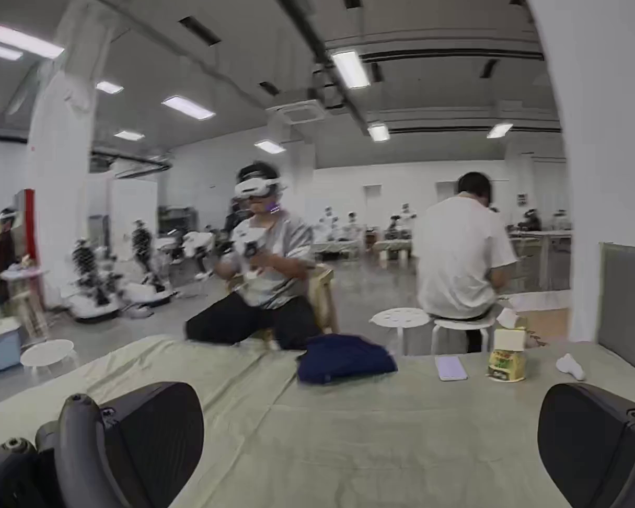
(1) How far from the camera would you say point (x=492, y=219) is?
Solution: 117.5 centimetres.
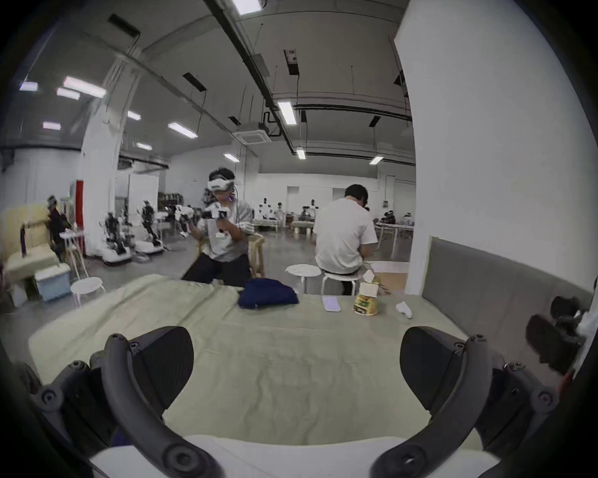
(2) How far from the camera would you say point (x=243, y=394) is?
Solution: 36.0 centimetres.
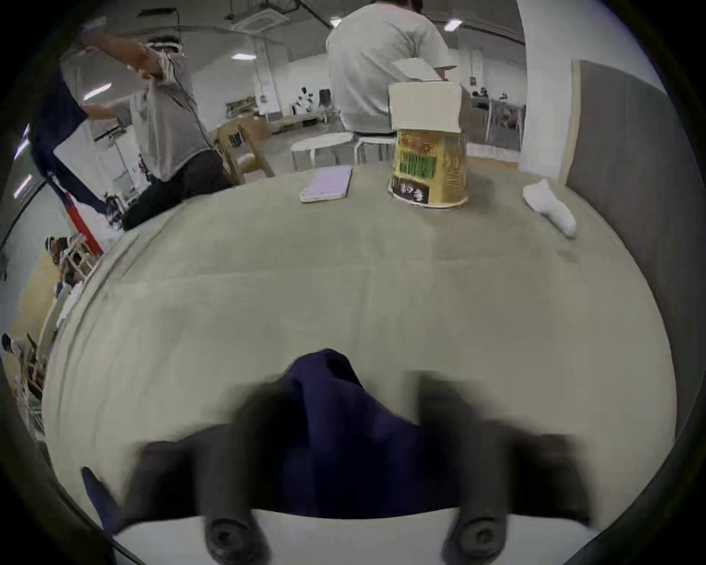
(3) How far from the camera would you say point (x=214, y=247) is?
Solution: 26.7 centimetres.
